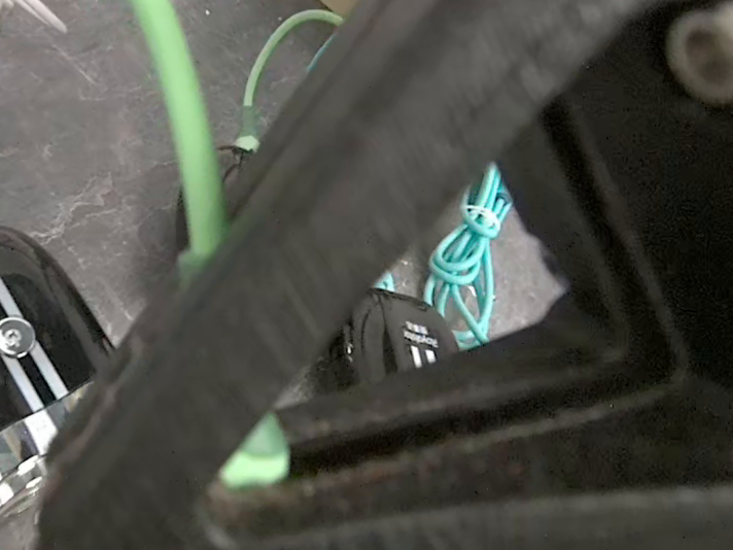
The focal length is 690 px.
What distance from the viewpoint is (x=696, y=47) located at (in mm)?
50

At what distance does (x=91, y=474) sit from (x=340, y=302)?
1.00 inches

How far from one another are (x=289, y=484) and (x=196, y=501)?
0.035 ft

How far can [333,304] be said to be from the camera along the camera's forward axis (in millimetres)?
52

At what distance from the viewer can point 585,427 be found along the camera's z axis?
0.223 ft

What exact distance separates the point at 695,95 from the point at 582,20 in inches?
0.44

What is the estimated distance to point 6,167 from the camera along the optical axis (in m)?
0.217

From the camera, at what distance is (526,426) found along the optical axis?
2.72 inches

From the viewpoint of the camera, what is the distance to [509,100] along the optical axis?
4.7cm

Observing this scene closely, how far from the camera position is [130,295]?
0.225 m

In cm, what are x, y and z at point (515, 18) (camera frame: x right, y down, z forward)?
(0.9, -1.5, 4.6)

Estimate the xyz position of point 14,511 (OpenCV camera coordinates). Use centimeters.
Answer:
(-9.3, 5.9, 17.1)

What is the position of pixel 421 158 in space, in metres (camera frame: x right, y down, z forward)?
(0.003, -0.008, 0.049)

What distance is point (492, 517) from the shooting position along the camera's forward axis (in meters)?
0.060

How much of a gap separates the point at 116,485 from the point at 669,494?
0.044 m

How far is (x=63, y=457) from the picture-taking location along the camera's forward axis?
60 millimetres
